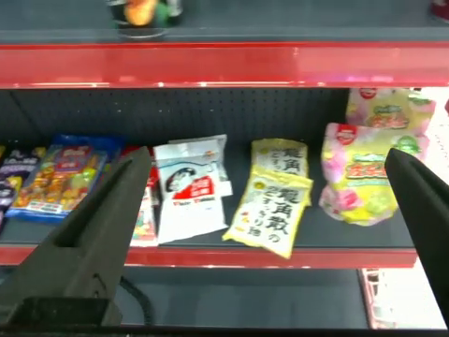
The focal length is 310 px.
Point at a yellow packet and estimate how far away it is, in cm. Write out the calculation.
Location: (267, 215)
Opposite edges: (241, 201), (299, 220)
Size in the image = √((299 - 241)² + (220 - 201)²) = 61 px
Physical size ≈ 12.5 cm
Distance from the camera = focal length · physical size / size in the image = 310 · 12.5 / 61 = 63.5 cm
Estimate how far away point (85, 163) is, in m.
0.712
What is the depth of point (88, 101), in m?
0.711
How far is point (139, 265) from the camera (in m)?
0.617
